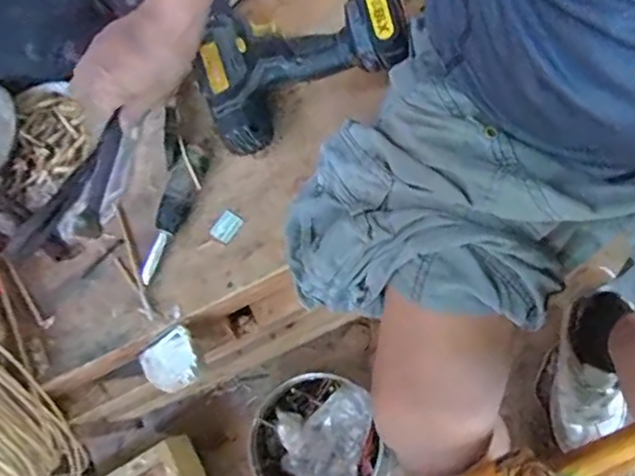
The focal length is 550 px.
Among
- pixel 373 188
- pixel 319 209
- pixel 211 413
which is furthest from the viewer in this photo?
pixel 211 413

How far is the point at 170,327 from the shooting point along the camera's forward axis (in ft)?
1.804

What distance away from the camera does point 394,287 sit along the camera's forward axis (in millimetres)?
438

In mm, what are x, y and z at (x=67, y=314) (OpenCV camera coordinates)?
(-228, 72, 567)

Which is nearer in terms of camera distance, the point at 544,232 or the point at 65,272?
the point at 544,232

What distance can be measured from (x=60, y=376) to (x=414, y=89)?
41.4 cm

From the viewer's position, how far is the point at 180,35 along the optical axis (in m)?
0.469

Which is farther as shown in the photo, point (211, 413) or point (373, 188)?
point (211, 413)

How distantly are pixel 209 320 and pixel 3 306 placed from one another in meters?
0.179

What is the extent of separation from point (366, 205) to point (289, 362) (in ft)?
1.322

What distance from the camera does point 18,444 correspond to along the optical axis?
55.0 cm

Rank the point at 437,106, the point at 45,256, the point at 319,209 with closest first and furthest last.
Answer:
the point at 437,106, the point at 319,209, the point at 45,256

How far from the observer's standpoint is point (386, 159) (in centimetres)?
43.9

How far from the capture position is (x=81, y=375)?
0.581 m

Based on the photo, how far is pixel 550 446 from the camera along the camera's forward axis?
0.673 metres

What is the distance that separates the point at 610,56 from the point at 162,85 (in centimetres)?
37.6

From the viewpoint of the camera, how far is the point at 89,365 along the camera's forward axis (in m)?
0.557

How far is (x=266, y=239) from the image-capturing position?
1.779 feet

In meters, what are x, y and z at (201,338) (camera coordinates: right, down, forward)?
(-0.114, 0.104, 0.599)

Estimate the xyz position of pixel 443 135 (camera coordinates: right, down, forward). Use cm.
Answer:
(9.6, -7.7, 40.3)

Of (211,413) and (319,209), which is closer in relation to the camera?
(319,209)

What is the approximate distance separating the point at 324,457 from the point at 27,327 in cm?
36.5

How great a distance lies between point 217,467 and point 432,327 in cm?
49.9
